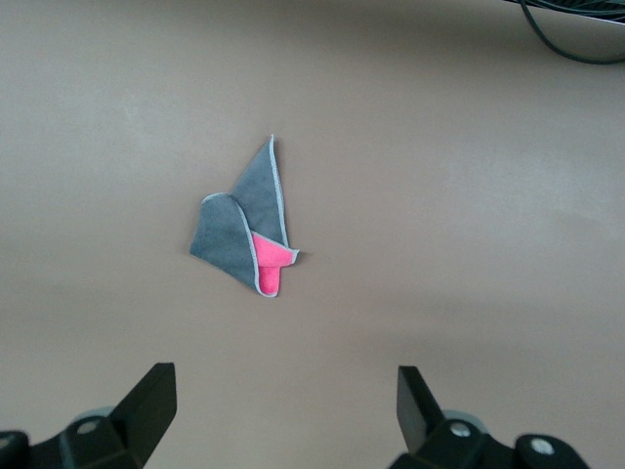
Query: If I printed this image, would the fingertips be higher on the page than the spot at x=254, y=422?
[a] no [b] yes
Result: b
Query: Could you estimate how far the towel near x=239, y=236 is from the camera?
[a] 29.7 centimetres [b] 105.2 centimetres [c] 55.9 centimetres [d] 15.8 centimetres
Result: c
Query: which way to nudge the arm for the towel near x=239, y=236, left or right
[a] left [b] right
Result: a
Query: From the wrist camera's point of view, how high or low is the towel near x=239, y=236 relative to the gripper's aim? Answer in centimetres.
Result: 1.2 centimetres up.
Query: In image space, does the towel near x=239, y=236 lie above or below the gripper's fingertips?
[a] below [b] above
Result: b
